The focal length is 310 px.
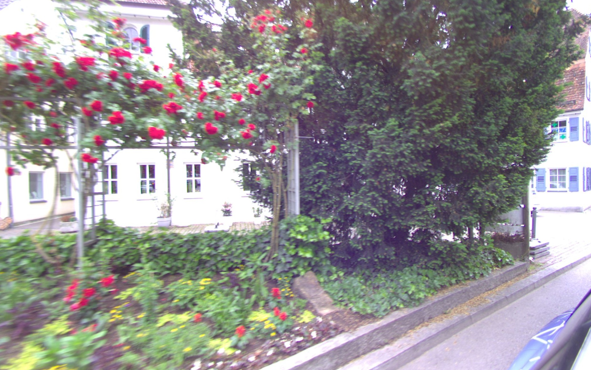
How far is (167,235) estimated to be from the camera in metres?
9.99

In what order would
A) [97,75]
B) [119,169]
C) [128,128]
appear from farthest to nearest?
[119,169]
[128,128]
[97,75]

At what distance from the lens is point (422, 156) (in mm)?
3461

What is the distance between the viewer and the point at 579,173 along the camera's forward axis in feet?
57.1

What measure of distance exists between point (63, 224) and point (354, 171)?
35.7ft

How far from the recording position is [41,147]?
330 centimetres

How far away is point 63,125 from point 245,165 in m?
2.55

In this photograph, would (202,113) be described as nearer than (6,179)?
Yes

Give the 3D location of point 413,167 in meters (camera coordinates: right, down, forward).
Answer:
(1.27, -0.17, 3.36)

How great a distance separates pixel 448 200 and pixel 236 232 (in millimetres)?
7655

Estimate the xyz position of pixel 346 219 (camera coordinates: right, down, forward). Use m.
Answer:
(0.74, 0.48, 4.49)

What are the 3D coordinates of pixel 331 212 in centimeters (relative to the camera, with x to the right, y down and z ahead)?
(47, 34, 404)

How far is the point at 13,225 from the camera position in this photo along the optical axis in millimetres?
11945

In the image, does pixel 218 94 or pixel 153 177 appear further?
pixel 153 177

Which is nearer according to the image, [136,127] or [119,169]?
[136,127]

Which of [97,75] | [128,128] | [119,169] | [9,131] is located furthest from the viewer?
[119,169]

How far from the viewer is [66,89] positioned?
3753mm

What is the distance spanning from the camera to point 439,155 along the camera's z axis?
372 centimetres

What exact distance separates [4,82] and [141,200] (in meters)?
9.20

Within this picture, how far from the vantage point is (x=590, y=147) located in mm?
18483

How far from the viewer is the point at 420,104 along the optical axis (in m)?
3.31

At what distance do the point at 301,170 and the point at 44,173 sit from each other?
1456cm

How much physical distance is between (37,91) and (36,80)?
39cm
